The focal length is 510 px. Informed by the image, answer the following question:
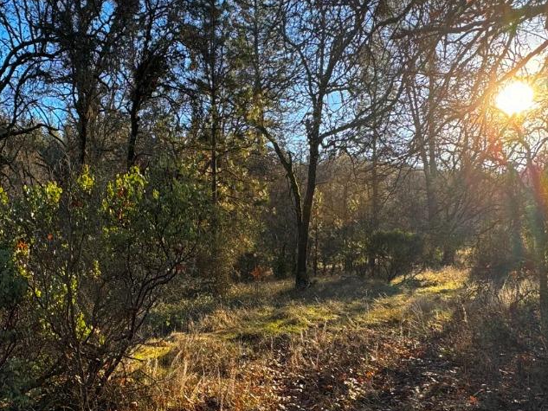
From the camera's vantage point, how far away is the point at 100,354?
14.5 ft

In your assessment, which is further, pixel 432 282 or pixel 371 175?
pixel 432 282

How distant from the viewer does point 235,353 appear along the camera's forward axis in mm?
7190

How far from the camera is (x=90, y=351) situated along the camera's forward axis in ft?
14.5

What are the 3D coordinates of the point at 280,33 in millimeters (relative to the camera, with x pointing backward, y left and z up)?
(-4880, 3, 1482)

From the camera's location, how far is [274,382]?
242 inches

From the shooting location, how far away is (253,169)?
18766 mm

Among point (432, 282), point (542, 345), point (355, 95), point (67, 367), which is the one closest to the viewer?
point (67, 367)

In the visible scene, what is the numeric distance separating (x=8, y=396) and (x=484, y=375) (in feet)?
18.4

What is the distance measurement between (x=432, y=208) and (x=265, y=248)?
298 inches

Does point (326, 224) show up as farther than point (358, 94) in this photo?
Yes

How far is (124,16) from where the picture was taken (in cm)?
1376

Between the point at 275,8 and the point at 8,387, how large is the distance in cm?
393

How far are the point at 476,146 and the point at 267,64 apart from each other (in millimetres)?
10106

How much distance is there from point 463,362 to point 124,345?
4885 mm

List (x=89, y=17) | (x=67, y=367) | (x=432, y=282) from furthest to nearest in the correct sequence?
(x=432, y=282) → (x=89, y=17) → (x=67, y=367)

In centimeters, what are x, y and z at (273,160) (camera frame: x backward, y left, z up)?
(-2020, 23, 155)

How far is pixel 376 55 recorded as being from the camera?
5.12 meters

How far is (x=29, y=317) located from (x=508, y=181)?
36.6ft

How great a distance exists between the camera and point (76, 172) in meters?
4.52

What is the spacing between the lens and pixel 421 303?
1211cm

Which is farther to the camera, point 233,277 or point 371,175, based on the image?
point 233,277

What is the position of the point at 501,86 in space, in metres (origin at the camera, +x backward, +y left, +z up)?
(-6.44, -2.48, 1.26)
